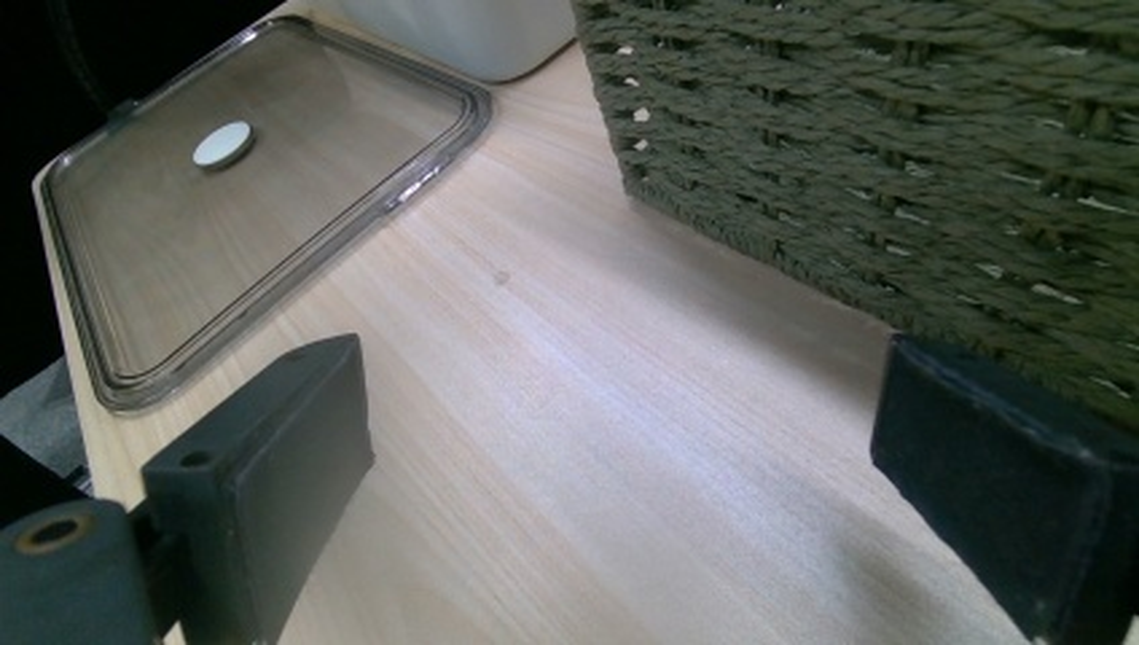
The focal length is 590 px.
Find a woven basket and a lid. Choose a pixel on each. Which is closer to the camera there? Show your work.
Woven basket: at (887, 141), depth ≈ 11.0 cm
Lid: at (226, 184), depth ≈ 30.5 cm
Depths: 11.0 < 30.5
Closer: woven basket
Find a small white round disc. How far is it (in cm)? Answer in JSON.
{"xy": [224, 146], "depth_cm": 31.8}
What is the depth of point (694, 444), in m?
0.14
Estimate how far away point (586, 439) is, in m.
0.15
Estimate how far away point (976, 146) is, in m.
0.10
